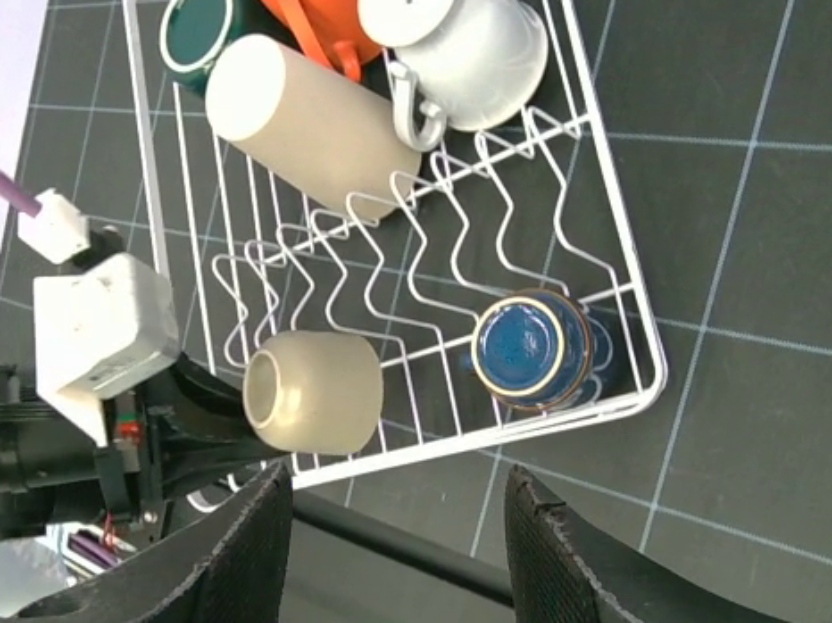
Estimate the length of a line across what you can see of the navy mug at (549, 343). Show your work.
Physical size: about 6.0 cm
Edges: (549, 291), (549, 409)
Size in pixels = 409 - 291 = 118 px
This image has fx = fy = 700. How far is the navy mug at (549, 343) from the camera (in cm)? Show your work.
Depth = focal length * physical size / size in pixels = 700 * 6.0 / 118 = 35.6 cm
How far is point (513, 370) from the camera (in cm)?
35.0
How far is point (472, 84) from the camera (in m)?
0.418
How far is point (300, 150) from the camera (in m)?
0.411
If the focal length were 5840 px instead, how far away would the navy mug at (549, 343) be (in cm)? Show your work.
Depth = focal length * physical size / size in pixels = 5840 * 6.0 / 118 = 296.9 cm
